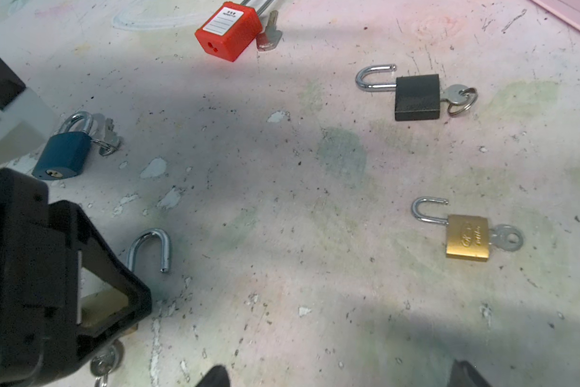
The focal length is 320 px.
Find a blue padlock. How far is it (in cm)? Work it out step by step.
Location: (61, 162)
Endpoints: (53, 179), (86, 112)
Span in the image = sqrt((86 - 53)^2 + (179 - 112)^2) = 75 px
Actual span ≈ 6.5 cm
Depth = focal length * actual span / span in the image = 320 * 6.5 / 75 = 27.7 cm
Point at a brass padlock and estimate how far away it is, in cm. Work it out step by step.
Location: (471, 238)
Endpoints: (454, 257), (470, 215)
Span in the image = sqrt((470 - 454)^2 + (257 - 215)^2) = 45 px
Actual span ≈ 2.2 cm
Depth = focal length * actual span / span in the image = 320 * 2.2 / 45 = 15.6 cm
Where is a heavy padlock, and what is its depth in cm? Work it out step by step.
Location: (233, 27)
Endpoints: (224, 2), (256, 35)
Span in the image = sqrt((256 - 224)^2 + (35 - 2)^2) = 46 px
Actual span ≈ 4.2 cm
Depth = focal length * actual span / span in the image = 320 * 4.2 / 46 = 29.2 cm
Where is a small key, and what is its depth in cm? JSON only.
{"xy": [268, 39], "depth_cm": 28.9}
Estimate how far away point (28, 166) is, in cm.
28.5
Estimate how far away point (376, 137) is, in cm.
21.5
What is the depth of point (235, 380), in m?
0.164
